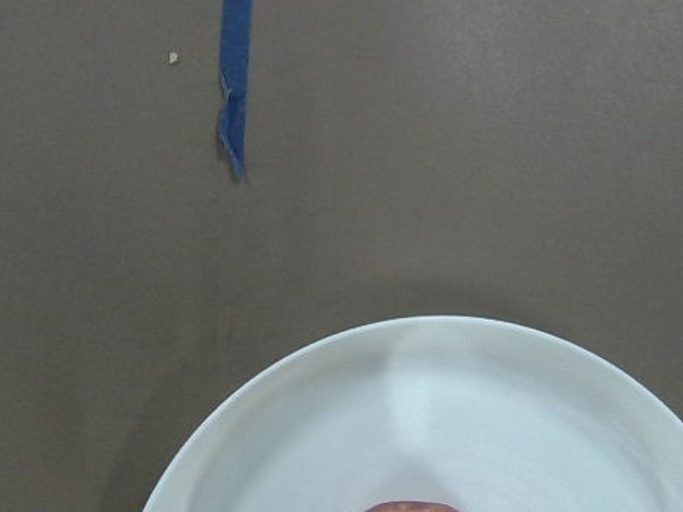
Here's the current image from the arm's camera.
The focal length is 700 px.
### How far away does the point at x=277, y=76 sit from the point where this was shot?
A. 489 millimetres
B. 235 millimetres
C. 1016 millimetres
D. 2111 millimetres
B

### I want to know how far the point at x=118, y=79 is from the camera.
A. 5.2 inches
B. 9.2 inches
B

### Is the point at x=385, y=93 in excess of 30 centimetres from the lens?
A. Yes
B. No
B

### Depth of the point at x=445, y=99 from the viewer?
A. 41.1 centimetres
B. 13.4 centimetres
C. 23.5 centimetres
C

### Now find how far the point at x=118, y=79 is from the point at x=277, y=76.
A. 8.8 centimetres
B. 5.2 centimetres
B

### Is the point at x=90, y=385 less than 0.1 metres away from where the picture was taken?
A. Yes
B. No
B

